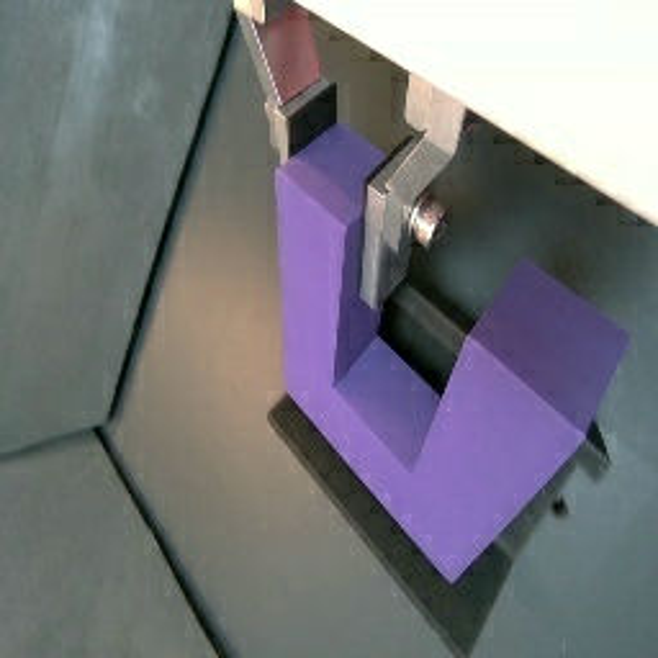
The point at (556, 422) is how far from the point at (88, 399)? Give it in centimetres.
33.9 cm
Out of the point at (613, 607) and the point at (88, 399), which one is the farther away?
The point at (88, 399)
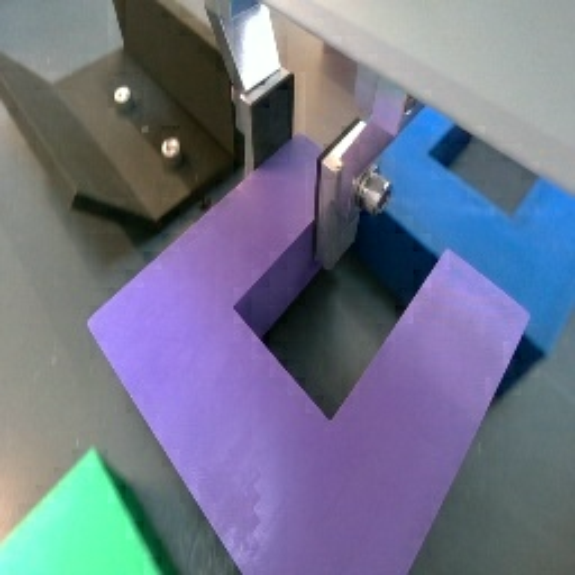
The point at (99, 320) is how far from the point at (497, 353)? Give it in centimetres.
13.2 cm
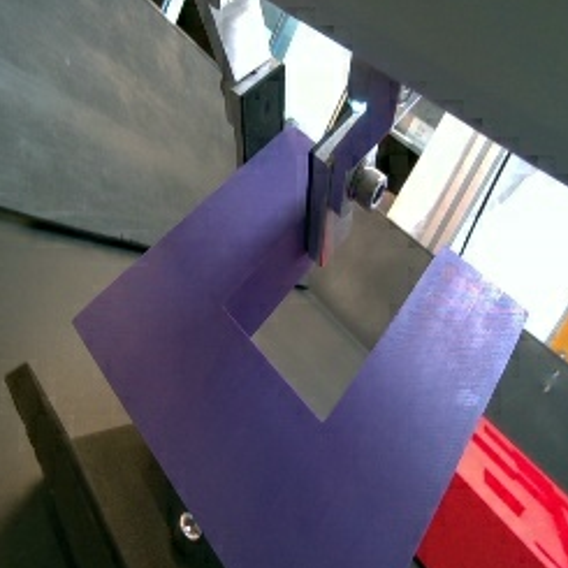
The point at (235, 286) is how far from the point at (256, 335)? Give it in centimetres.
19.8 cm
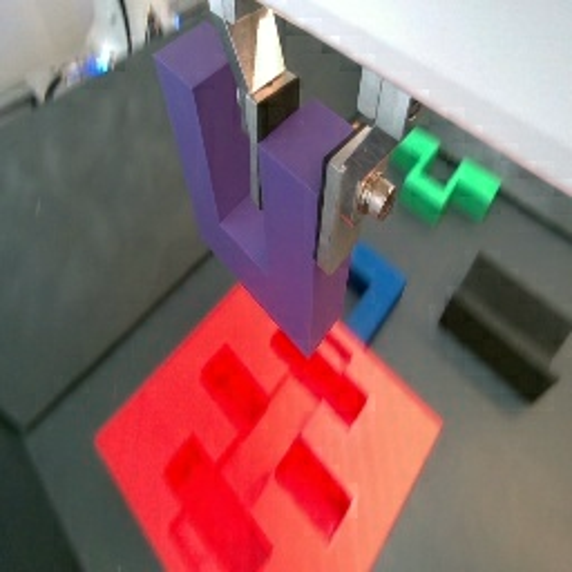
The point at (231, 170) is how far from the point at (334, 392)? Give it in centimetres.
23.7 cm
